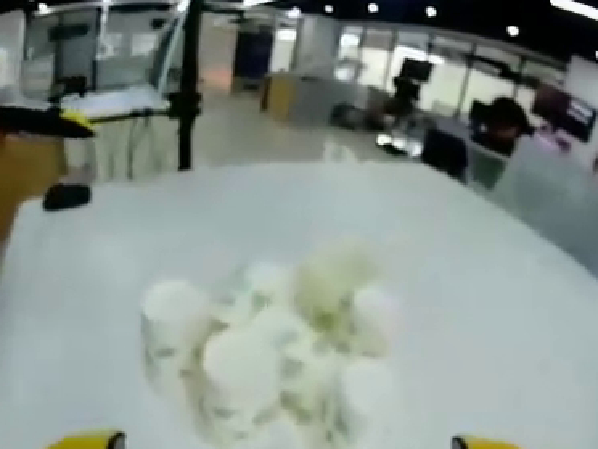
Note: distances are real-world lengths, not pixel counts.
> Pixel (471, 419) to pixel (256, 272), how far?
Roughly 26.0 cm.
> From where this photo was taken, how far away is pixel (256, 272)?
31.3 cm or so.
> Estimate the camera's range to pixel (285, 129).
I'd estimate 483.7 cm.
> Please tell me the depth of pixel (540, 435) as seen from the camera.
Estimated at 24.8 cm.
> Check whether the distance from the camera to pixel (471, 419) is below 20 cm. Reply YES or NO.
NO
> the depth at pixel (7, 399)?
Roughly 18.9 cm.
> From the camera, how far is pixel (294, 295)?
Around 31.5 cm.
